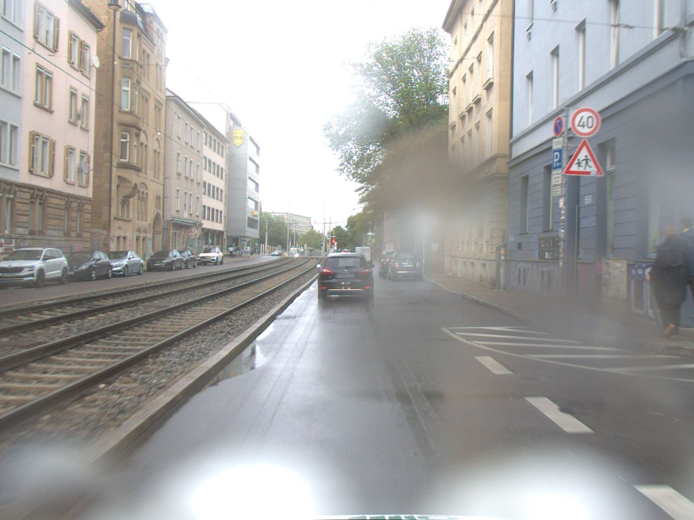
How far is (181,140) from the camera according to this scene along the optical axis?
69.2 m

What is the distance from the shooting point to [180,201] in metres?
69.0

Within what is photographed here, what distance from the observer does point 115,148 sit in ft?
163

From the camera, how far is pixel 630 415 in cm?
672

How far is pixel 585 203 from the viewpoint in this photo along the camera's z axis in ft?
59.4

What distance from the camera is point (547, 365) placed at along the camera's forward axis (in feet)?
31.8

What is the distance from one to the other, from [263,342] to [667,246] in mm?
6954

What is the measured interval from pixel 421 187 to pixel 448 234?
135 inches

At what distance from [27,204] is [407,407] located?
33.8 m

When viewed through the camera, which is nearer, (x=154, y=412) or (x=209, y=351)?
(x=154, y=412)

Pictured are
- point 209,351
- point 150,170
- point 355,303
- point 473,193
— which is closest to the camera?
point 209,351

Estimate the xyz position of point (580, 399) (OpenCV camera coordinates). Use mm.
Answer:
(2518, 1438, 7502)

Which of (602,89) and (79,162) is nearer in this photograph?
(602,89)

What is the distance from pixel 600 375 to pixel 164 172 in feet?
189

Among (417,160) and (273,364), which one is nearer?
(273,364)

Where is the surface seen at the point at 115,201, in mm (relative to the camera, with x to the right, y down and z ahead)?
(-16317, -3946, 49846)

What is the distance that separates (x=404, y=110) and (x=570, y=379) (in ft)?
156

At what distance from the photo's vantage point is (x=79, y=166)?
142 ft

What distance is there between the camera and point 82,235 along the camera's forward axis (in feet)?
146

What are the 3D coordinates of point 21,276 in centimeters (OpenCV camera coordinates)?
(-1314, 63, 2867)

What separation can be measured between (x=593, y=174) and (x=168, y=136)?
5631cm

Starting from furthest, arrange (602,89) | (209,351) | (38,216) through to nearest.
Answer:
(38,216), (602,89), (209,351)

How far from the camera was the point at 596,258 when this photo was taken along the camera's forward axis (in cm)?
1724
